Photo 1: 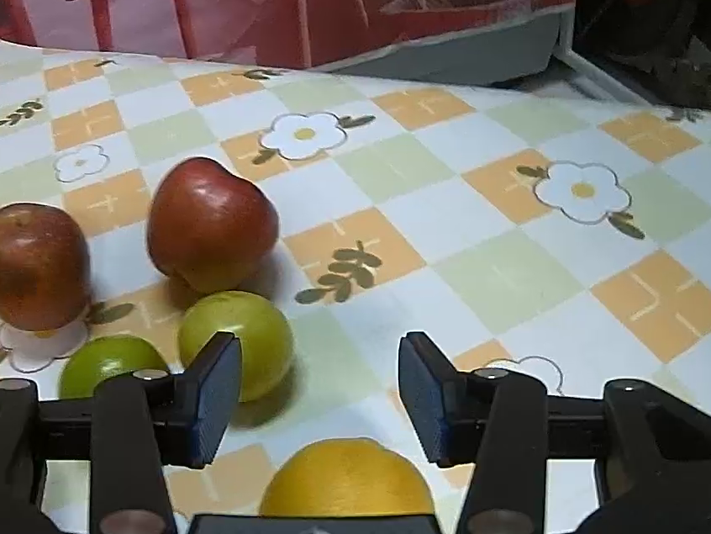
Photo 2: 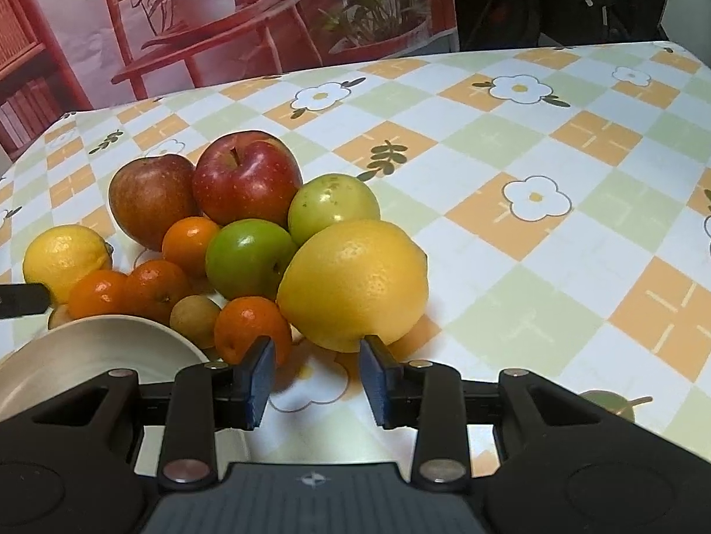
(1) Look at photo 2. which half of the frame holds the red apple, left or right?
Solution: left
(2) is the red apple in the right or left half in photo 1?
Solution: left
